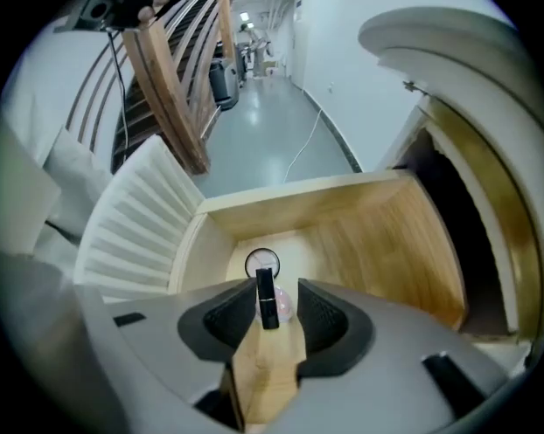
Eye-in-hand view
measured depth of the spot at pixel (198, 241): 12.0 cm.
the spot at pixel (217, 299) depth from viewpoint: 7.1 cm.
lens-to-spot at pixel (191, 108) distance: 84.5 cm.
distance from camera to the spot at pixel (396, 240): 17.2 cm.
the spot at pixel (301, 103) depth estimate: 162.3 cm.
